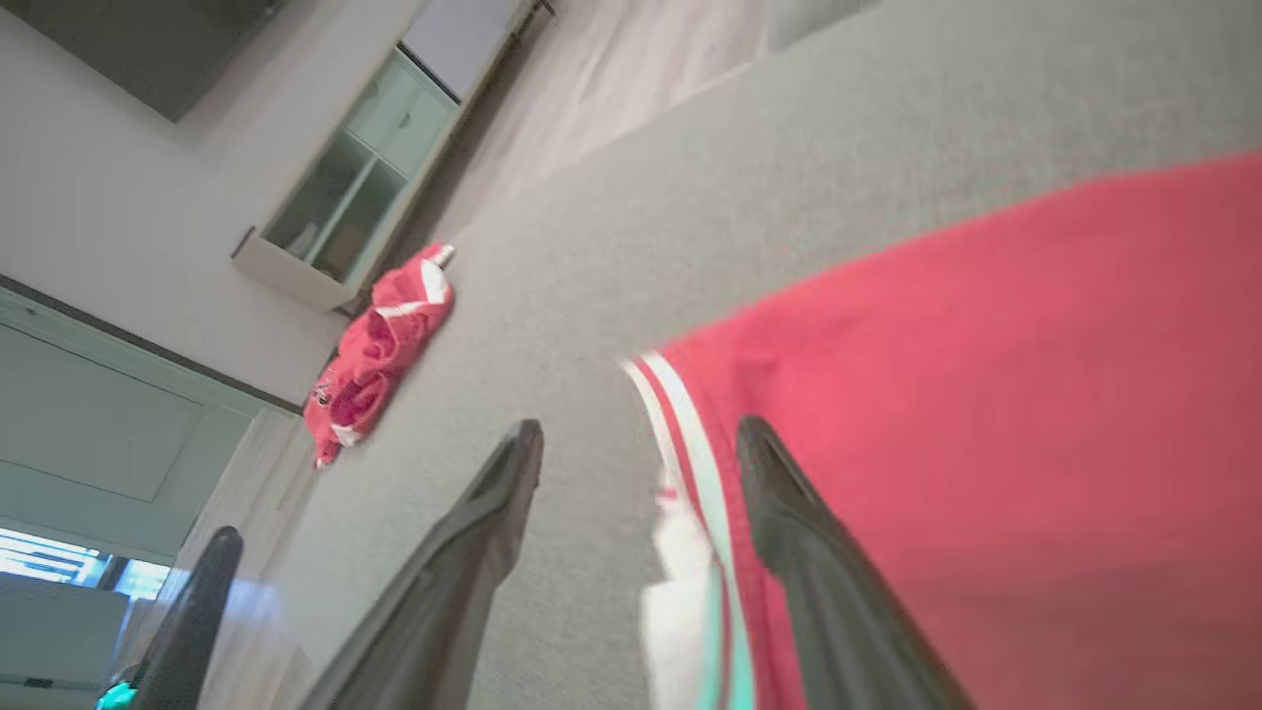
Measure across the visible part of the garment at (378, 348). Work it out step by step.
True span ≈ 25.1 cm
Endpoints: (316, 442), (446, 246)
Span in pixels = sqrt((446 - 316)^2 + (442 - 246)^2) = 235 px
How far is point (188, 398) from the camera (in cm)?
224.1
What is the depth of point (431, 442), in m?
0.35
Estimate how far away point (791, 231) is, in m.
0.21
